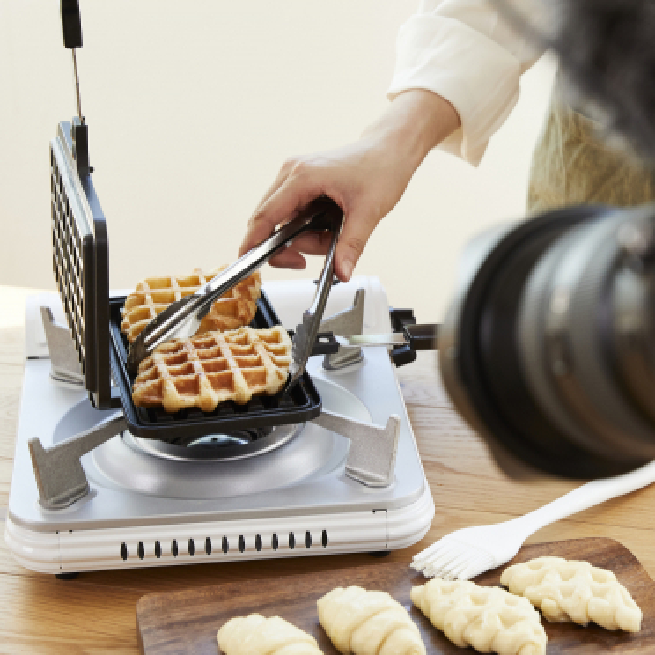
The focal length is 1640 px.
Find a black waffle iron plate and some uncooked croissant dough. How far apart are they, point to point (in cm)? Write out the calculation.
Black waffle iron plate: at (226, 411), depth ≈ 105.8 cm
Uncooked croissant dough: at (574, 592), depth ≈ 96.5 cm
Gap across the image ≈ 24.4 cm
Depth gap = 105.8 − 96.5 = 9.3 cm
Distance = √(gap across the image² + depth gap²) = √(24.4² + 9.3²) = 26.1 cm
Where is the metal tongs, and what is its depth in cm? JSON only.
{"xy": [238, 272], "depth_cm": 104.6}
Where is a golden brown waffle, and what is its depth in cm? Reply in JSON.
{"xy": [213, 368], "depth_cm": 108.9}
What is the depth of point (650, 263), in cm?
63.5
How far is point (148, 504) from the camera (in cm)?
103.0
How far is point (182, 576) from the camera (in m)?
1.04
